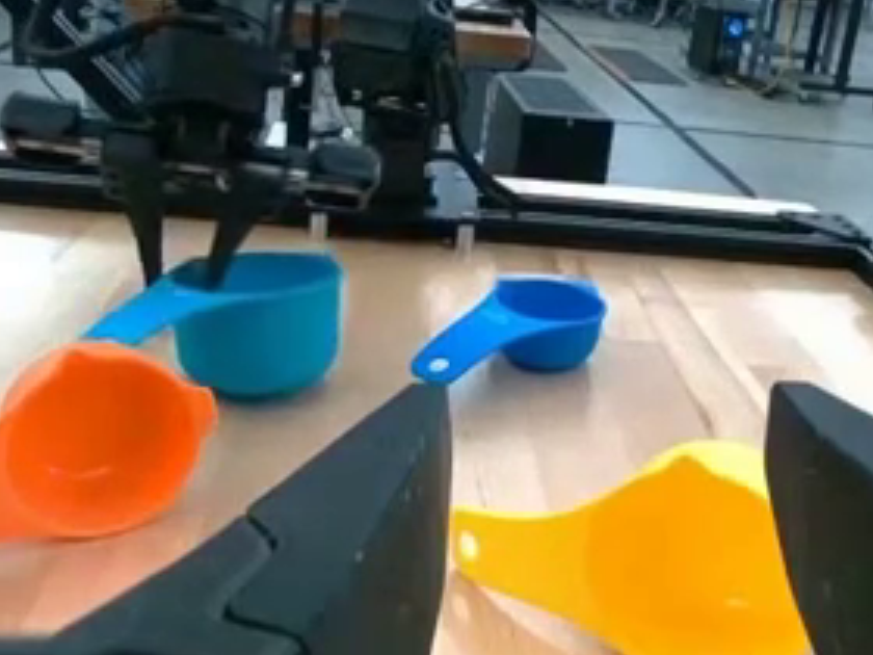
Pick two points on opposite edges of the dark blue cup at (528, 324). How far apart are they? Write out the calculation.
Actual size ≈ 9.4 cm
Endpoints: (440, 334), (602, 317)
Size in pixels = sqrt((602 - 440)^2 + (334 - 317)^2) = 163 px
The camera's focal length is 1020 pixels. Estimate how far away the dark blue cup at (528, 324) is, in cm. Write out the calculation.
Depth = focal length * actual size / size in pixels = 1020 * 9.4 / 163 = 58.8 cm
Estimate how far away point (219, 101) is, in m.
0.476
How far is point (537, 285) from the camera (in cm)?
60.3
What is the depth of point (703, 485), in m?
0.337
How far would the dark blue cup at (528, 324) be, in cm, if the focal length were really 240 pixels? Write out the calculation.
Depth = focal length * actual size / size in pixels = 240 * 9.4 / 163 = 13.8 cm
